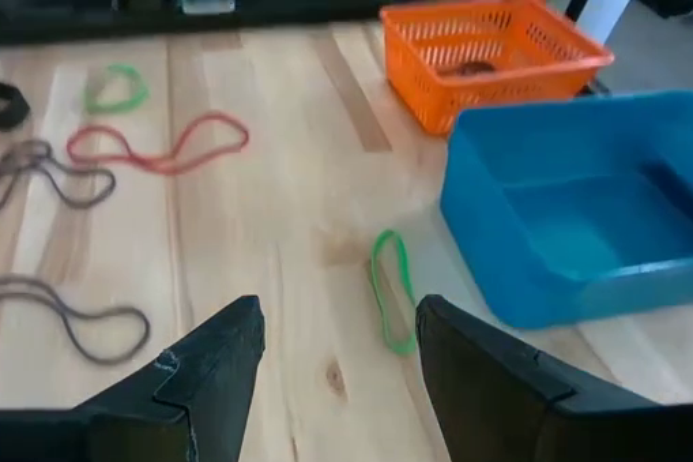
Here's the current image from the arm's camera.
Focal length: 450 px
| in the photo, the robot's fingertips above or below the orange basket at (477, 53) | below |
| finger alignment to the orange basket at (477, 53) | 0.151 m right and 0.075 m up |
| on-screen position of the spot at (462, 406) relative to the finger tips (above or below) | below |
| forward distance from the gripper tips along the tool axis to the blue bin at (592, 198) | 0.211 m |
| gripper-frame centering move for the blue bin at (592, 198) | 0.196 m right and 0.026 m down |
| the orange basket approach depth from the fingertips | 0.354 m |
